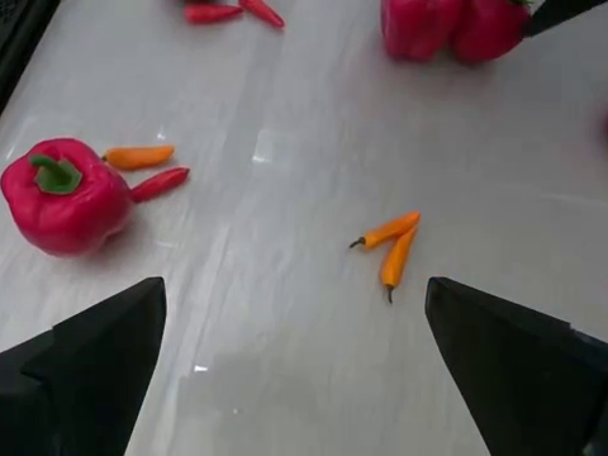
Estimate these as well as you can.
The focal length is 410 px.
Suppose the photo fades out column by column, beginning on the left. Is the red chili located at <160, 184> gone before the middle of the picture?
yes
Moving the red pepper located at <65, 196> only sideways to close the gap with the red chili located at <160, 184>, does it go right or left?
right
